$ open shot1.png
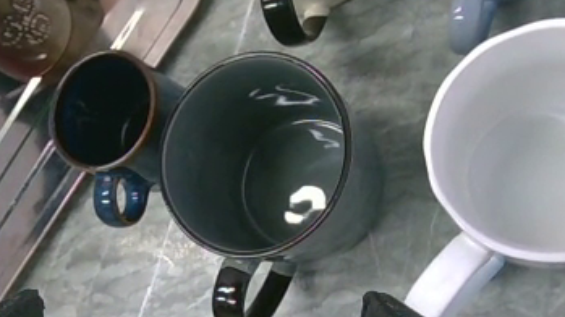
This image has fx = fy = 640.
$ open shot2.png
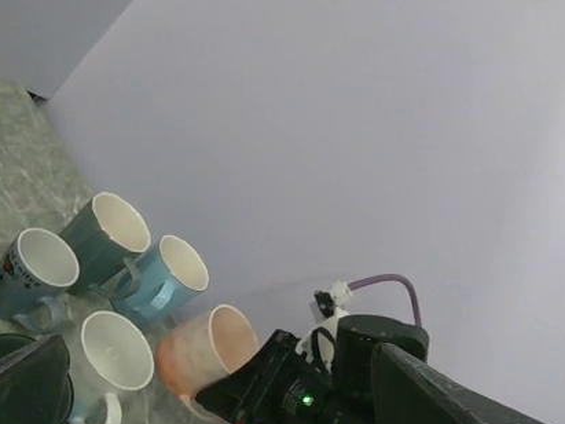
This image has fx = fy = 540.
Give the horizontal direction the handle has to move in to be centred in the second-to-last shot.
left

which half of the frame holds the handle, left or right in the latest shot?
left

